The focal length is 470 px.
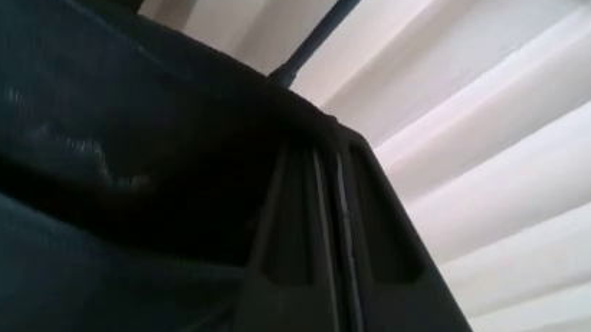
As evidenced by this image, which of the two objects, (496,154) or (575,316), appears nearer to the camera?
(496,154)

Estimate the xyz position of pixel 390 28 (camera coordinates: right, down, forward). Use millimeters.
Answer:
(155, -227, 766)

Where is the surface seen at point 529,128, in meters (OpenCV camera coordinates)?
(0.380, -0.061, 0.762)

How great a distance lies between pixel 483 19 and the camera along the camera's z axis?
68.0 cm

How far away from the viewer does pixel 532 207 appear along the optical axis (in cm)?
88.6

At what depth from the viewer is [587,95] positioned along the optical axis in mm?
685

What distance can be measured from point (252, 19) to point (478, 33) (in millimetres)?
383

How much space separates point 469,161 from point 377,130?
17.6 centimetres

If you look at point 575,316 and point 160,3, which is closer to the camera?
point 160,3

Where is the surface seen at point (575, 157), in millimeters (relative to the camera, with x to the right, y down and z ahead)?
(459, -14, 770)

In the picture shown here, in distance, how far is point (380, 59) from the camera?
2.718 ft

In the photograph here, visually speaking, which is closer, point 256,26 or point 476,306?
point 256,26

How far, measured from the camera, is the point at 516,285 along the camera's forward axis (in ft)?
3.47

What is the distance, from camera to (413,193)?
0.97 metres

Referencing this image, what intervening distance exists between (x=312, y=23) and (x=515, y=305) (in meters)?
0.82

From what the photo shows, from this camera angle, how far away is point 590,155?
0.76 meters

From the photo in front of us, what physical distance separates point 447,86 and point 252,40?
36.6cm

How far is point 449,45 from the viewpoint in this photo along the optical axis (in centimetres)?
72.9

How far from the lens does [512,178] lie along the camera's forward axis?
0.85m

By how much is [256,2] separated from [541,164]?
0.56m

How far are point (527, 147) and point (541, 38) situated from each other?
0.21 metres
